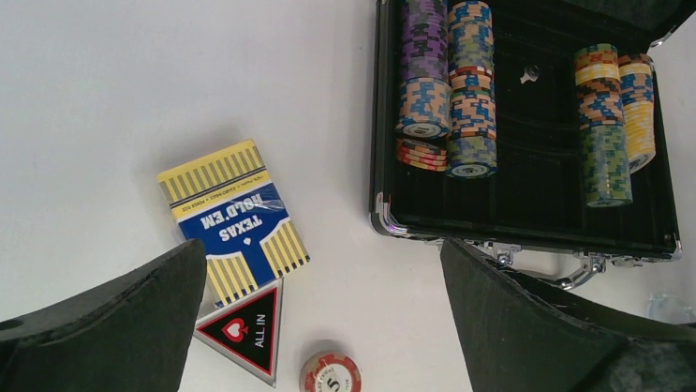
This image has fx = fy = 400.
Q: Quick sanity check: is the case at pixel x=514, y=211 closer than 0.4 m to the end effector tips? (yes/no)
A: yes
